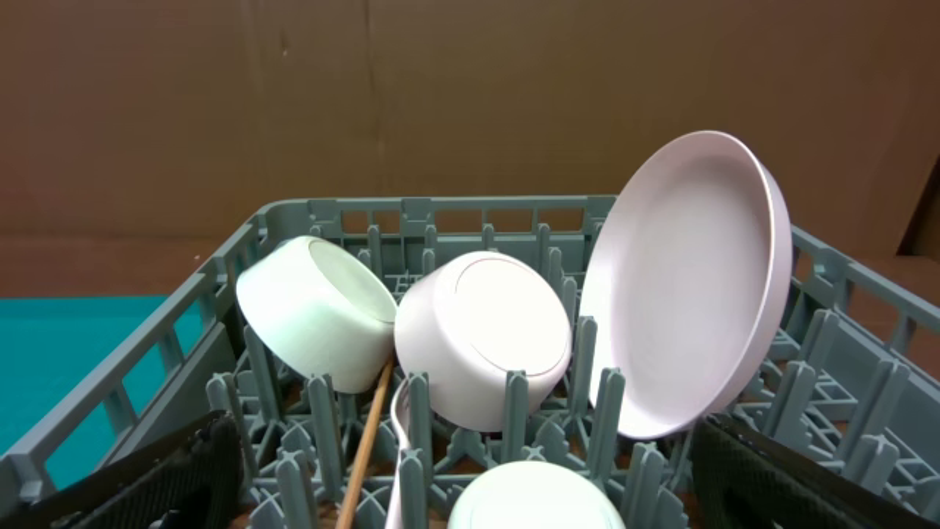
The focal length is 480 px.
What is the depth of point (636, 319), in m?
0.328
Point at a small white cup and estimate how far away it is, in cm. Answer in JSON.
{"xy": [315, 300], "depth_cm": 28.5}
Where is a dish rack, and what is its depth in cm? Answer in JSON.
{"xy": [840, 397], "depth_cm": 34.2}
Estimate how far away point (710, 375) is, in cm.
23.9
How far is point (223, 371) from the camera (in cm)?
35.3
